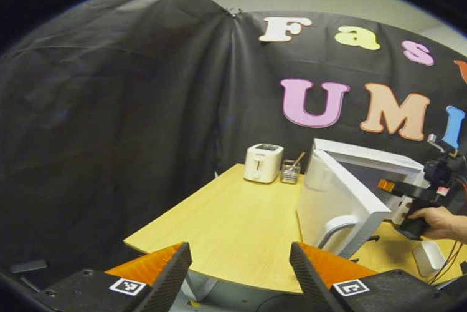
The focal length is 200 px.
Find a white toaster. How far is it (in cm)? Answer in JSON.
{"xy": [263, 155], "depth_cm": 74.2}
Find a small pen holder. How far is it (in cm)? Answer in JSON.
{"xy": [291, 171], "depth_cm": 84.3}
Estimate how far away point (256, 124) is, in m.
0.949
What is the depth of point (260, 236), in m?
0.472
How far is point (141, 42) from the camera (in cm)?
46.5
